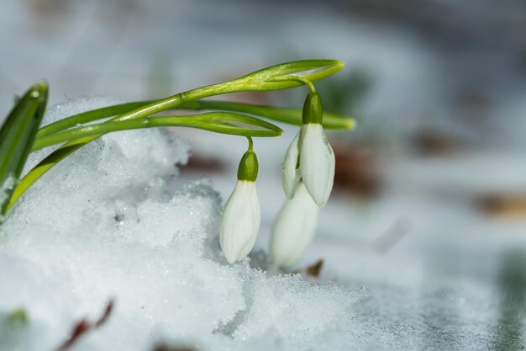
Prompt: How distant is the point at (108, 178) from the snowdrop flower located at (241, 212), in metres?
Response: About 0.034 metres

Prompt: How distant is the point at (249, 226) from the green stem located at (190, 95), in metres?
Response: About 0.030 metres

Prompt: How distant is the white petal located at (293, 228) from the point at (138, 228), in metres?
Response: About 0.043 metres

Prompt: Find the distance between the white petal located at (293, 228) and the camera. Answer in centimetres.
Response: About 26.0 centimetres

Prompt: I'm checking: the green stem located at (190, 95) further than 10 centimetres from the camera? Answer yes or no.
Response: Yes

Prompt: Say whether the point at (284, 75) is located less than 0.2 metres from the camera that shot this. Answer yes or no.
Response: No

